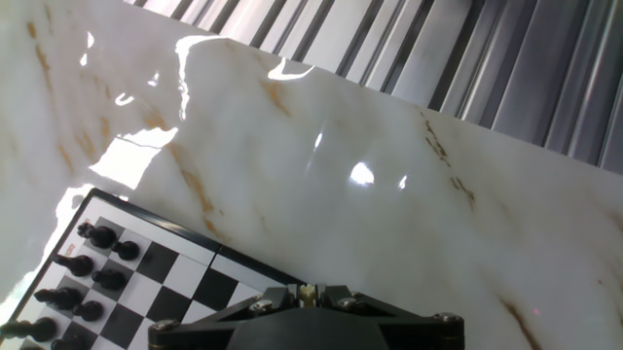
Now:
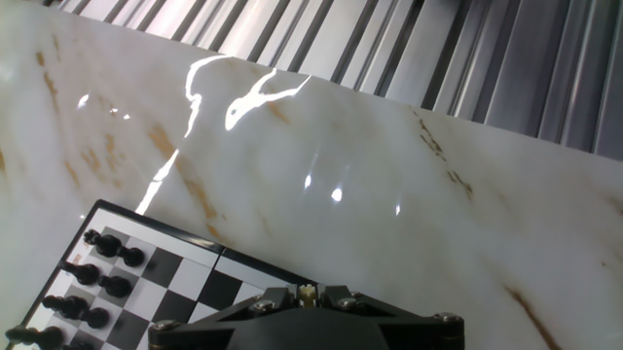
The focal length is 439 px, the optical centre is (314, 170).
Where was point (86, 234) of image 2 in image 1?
[79, 227]
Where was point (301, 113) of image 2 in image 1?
[304, 106]
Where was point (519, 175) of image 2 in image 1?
[523, 185]
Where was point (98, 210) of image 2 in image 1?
[92, 199]
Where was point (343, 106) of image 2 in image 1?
[347, 101]
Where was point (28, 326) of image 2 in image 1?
[20, 318]
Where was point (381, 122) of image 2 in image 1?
[385, 121]
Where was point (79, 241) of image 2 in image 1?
[72, 231]
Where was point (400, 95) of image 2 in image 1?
[408, 92]
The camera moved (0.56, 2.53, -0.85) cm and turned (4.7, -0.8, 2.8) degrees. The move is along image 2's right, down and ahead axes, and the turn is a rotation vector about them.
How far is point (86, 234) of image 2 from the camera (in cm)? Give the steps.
In image 1: (79, 227)
Lens distortion: small
Without the rotation = (79, 227) rotated by (-4.7, 0.8, -2.8) degrees = (87, 275)
Shift in y = 275 - 234 = 41 px
Pixels from centre = 275 - 170 = 105 px
Depth = (focal length * move down - pixels from centre * move ahead) / shift = (439 * 2.53 - 105 * (-0.85)) / 41 = (1110.67 - (-89.25)) / 41 = 1199.92 / 41 = 29.3 cm
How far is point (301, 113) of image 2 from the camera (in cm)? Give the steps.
In image 1: (304, 106)
Lens distortion: small
Without the rotation = (304, 106) rotated by (-4.7, 0.8, -2.8) degrees = (308, 143)
Shift in y = 143 - 113 = 30 px
Pixels from centre = 143 - 170 = -27 px
Depth = (focal length * move down - pixels from centre * move ahead) / shift = (439 * 2.53 - (-27) * (-0.85)) / 30 = (1110.67 - 22.95) / 30 = 1087.72 / 30 = 36.3 cm
